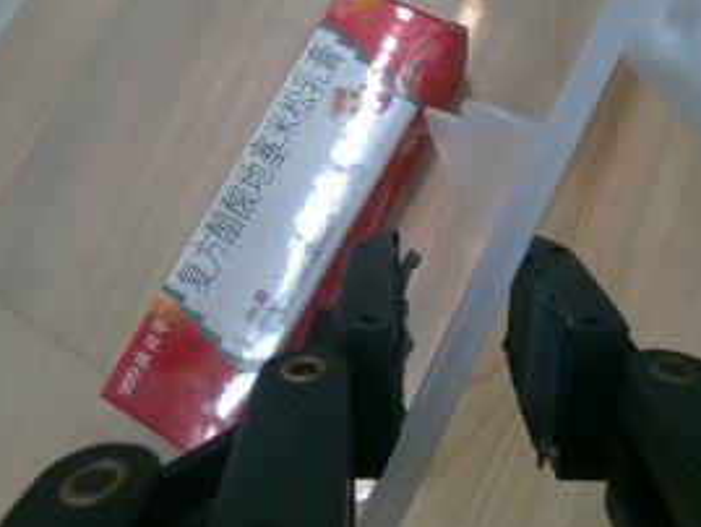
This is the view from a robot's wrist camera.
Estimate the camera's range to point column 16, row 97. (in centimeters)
22.4
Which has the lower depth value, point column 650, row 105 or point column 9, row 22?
point column 650, row 105
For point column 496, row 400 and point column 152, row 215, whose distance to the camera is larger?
point column 152, row 215
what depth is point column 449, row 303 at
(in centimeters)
17.4
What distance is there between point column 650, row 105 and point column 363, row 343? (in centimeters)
14.5
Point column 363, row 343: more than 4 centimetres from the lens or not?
yes
